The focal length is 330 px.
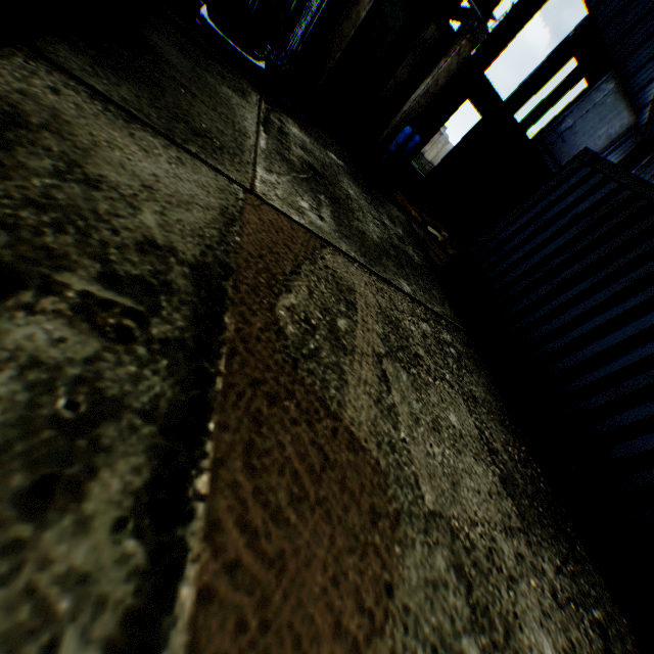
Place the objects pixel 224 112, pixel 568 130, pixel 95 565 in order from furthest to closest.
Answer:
pixel 568 130 → pixel 224 112 → pixel 95 565

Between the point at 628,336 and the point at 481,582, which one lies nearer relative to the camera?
the point at 481,582

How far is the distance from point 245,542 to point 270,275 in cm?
184

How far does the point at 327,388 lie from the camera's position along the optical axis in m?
2.26

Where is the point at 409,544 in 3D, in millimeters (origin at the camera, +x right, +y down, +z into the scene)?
(477, 1259, 1896)

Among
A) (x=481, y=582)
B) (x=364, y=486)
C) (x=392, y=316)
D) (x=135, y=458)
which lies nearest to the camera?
(x=135, y=458)

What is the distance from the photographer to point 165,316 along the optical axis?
68.8 inches

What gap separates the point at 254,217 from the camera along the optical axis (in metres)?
3.07

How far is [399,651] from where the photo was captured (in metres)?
1.48

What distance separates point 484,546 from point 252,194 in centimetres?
364

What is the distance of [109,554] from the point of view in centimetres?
106

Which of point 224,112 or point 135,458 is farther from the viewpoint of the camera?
point 224,112

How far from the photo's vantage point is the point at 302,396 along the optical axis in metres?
2.05

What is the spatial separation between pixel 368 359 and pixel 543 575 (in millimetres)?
2178

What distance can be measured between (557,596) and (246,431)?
9.34 ft

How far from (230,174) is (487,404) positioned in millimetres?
3957

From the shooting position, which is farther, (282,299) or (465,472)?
(465,472)

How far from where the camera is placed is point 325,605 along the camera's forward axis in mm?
1394

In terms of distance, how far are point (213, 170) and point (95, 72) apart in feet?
3.83

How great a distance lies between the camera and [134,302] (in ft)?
5.50

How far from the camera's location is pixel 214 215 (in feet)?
8.66

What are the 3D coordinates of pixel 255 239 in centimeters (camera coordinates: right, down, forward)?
(-62, -76, 283)

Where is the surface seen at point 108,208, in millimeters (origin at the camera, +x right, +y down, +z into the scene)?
(-1299, -703, 1947)
